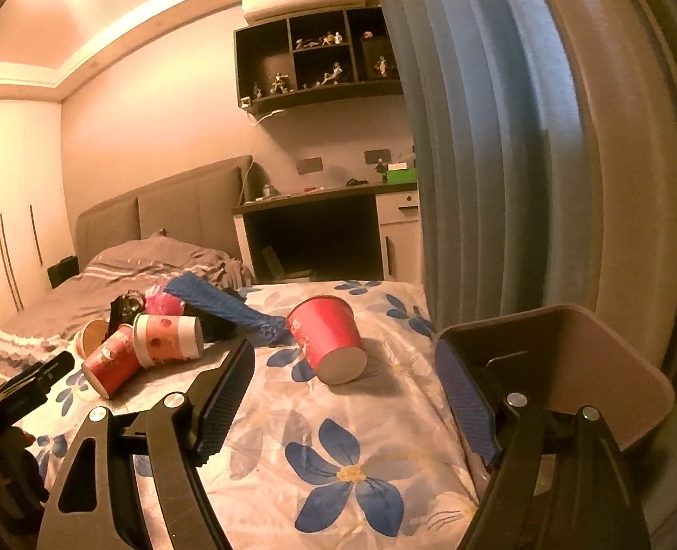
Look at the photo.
Question: Could you tell me how far apart pixel x=412, y=364 and the brown bin at x=558, y=366 really are in millimeters? Digits only.
Answer: 240

Question: Give the pixel coordinates of a dark desk.
Answer: x=317, y=232

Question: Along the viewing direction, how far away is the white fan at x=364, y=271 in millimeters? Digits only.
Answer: not found

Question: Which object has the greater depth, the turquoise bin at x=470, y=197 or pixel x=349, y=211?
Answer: no turquoise bin visible

